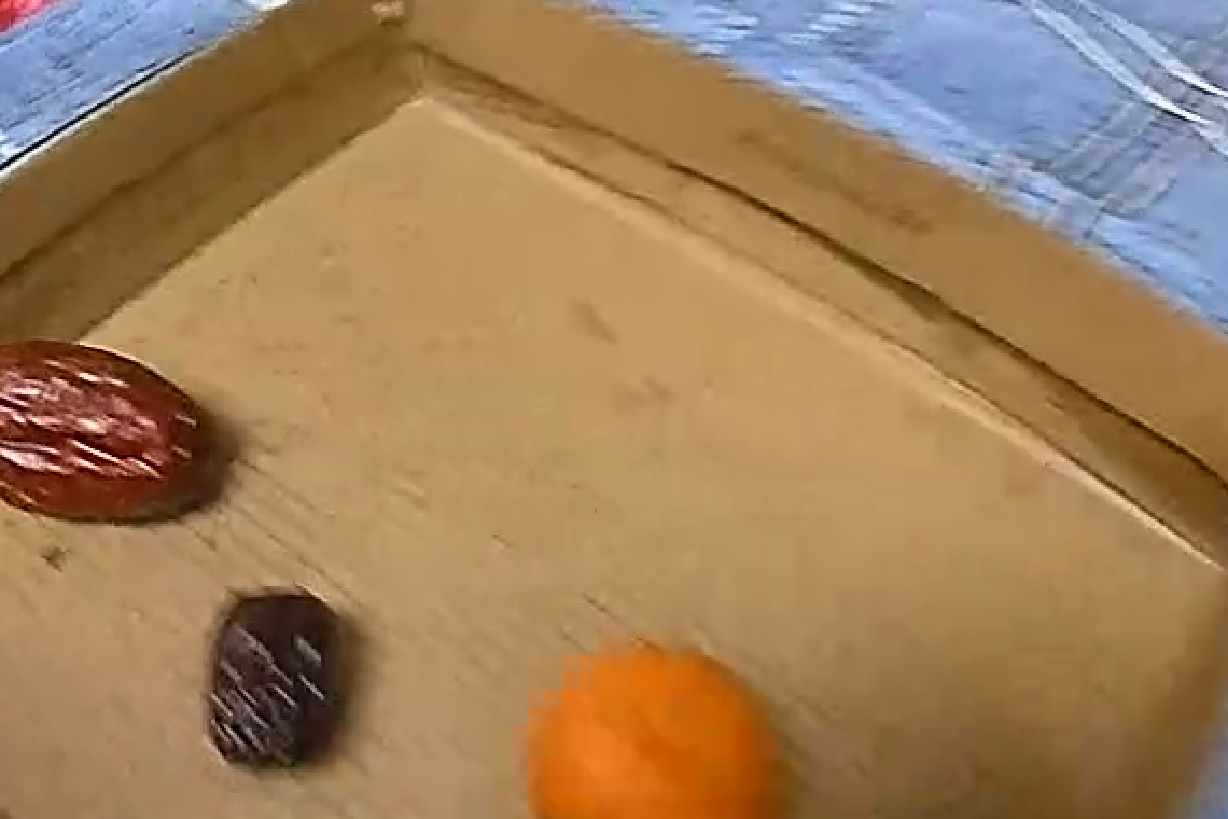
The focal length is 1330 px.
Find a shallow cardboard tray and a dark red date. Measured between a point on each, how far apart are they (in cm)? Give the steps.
Shallow cardboard tray: pixel (571, 339), depth ≈ 23.8 cm
Dark red date: pixel (67, 425), depth ≈ 20.3 cm
Difference in the image plane ≈ 8.4 cm
Depth difference = 23.8 - 20.3 = 3.5 cm
Total distance = √(difference in the image plane² + depth difference²) = √(8.4² + 3.5²) = 9.1 cm
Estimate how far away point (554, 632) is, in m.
0.204
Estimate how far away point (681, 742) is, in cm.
16.6
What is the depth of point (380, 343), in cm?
23.9
